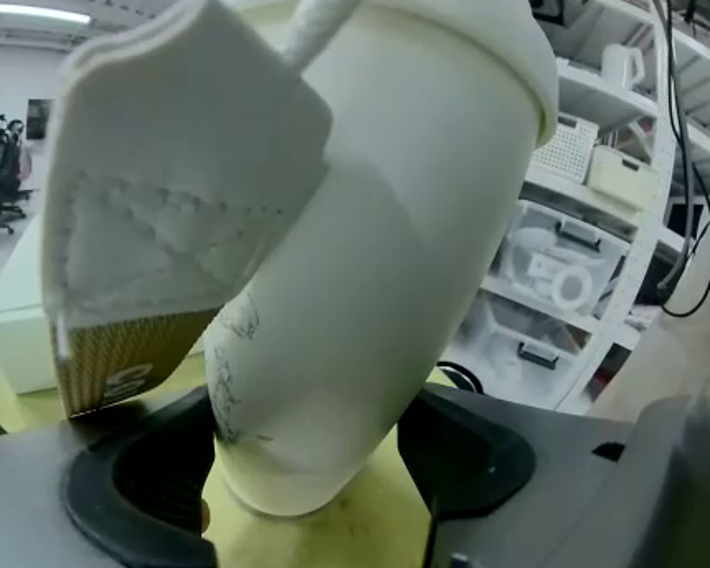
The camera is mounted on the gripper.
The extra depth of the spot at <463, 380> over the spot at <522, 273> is 17.5cm.
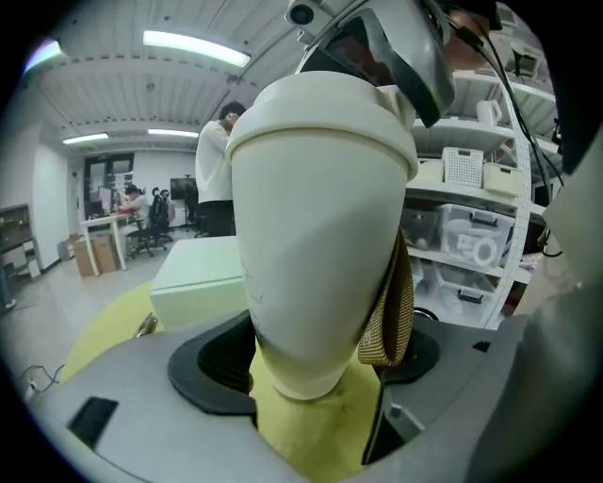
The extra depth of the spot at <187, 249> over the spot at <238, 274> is 6.2cm.
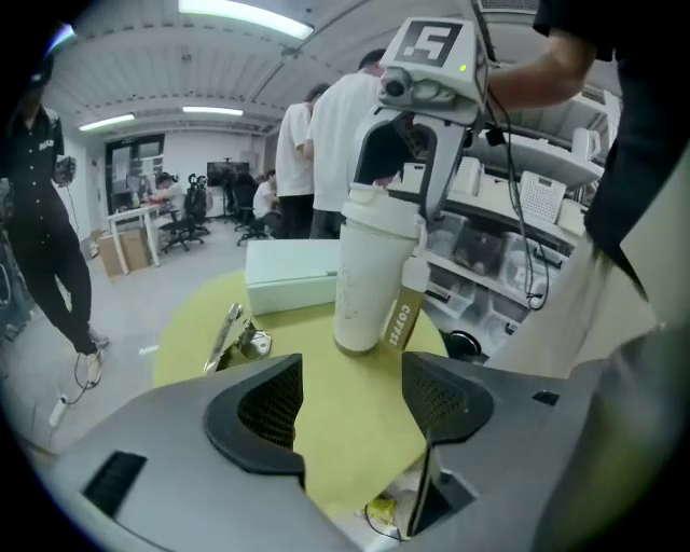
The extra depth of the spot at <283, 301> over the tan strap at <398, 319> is 9.7cm.
